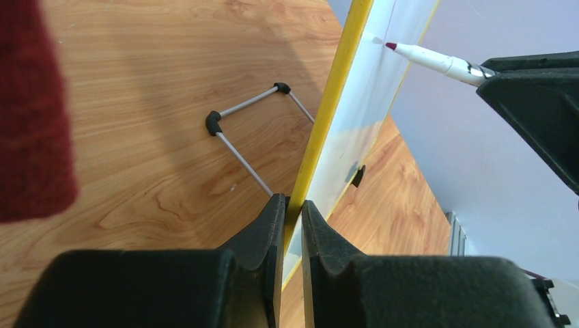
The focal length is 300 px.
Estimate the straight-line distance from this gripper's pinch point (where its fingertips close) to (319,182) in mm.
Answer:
17

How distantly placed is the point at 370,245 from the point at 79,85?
1.183 feet

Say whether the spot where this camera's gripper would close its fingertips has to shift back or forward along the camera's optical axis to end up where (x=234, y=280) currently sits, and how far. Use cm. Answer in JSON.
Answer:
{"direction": "back", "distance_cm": 11.3}

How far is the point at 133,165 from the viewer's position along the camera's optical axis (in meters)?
0.206

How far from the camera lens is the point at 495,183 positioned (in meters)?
0.693

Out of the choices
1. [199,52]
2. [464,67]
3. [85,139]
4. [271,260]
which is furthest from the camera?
[199,52]

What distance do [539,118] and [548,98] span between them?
0.011 m

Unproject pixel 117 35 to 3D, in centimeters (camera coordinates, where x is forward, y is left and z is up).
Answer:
(23.5, 14.3, 10.6)

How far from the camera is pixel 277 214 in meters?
0.115

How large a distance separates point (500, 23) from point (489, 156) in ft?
0.925

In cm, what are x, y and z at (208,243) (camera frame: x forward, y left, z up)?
(22.6, 6.6, -5.9)

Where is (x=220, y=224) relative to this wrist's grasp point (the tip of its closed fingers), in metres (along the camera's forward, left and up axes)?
(0.092, 0.060, -0.028)

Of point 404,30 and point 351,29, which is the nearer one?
point 351,29

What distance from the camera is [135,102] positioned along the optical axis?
0.226 m

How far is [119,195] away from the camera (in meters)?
0.192

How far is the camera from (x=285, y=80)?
39.8 centimetres

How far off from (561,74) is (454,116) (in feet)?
1.998

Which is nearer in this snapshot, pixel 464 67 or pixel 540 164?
pixel 464 67

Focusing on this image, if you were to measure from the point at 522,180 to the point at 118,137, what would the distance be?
0.790m

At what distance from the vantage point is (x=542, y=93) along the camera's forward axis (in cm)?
14.1

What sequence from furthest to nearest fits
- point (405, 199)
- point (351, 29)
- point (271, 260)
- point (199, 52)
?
point (405, 199)
point (199, 52)
point (351, 29)
point (271, 260)

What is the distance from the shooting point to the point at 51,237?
6.24 inches

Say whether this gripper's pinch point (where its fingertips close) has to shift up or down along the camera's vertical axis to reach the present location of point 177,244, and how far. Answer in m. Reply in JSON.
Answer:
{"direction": "down", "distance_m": 0.036}

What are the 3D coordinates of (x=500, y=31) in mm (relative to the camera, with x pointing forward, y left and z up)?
(593, -418, 275)

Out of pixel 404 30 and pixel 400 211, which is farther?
pixel 400 211

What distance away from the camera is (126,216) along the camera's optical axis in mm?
190

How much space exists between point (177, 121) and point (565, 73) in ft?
0.825
